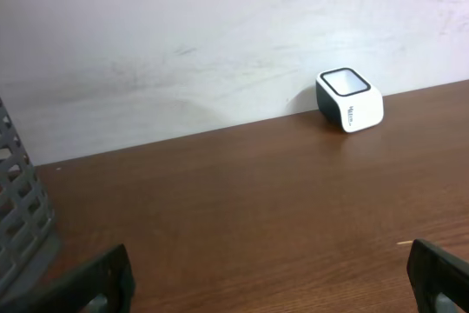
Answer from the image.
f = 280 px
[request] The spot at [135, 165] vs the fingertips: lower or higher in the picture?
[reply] In the picture, the spot at [135, 165] appears higher than the fingertips.
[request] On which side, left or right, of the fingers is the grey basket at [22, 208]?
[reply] The grey basket at [22, 208]? left.
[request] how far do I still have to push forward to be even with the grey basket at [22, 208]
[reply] 7.2 inches in the pointing direction.
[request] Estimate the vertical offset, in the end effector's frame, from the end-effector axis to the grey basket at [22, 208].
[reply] Move 4.5 inches down.
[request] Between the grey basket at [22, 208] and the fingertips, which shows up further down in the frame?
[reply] In the frame, the fingertips appear further down.
